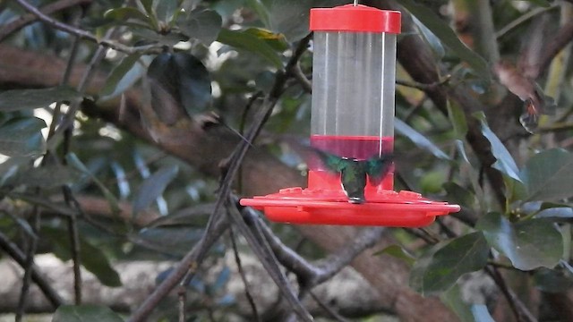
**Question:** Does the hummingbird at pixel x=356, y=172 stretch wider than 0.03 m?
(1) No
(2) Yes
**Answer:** (2) Yes

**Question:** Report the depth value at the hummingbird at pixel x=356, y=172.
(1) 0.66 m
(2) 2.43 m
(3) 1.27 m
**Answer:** (3) 1.27 m

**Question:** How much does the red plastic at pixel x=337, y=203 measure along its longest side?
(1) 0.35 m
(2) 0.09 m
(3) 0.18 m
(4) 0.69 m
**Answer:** (3) 0.18 m

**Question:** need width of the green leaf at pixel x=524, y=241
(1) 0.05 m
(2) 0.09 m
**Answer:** (1) 0.05 m

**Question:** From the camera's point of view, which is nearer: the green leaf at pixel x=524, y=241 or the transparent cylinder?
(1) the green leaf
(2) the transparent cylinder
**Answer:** (1) the green leaf

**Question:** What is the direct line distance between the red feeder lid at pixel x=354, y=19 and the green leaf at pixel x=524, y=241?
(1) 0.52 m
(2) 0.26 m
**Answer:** (2) 0.26 m

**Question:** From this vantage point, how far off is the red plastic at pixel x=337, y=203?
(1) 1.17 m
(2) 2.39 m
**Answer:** (1) 1.17 m

